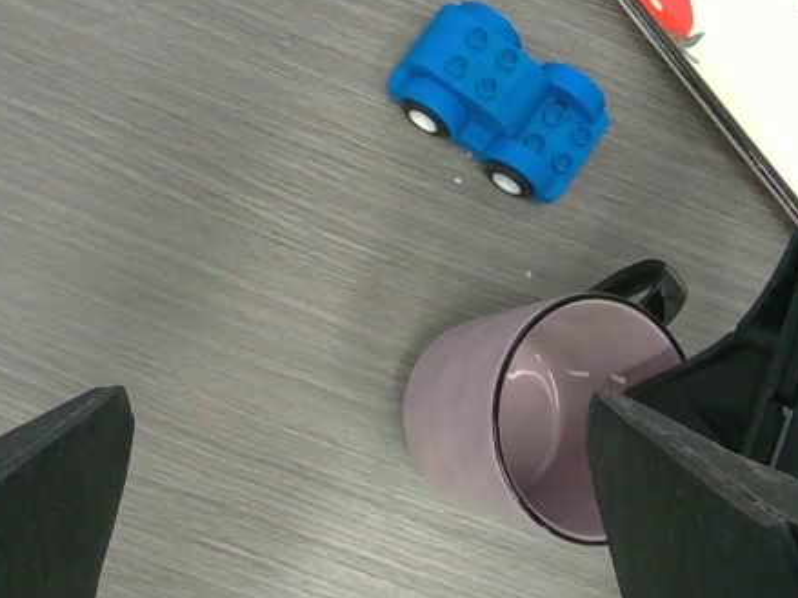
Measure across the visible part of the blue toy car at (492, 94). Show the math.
True size ≈ 9.3 cm
Opposite edges: (419, 39), (583, 162)
Size in pixels = √((583 - 419)² + (162 - 39)²) = 205 px
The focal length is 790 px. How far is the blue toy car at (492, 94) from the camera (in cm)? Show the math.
Depth = focal length × true size / size in pixels = 790 × 9.3 / 205 = 35.8 cm
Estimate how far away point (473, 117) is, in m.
0.352
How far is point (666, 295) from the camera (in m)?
0.309
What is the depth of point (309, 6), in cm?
37.7
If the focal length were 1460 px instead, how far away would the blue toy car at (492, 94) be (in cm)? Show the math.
Depth = focal length × true size / size in pixels = 1460 × 9.3 / 205 = 66.2 cm
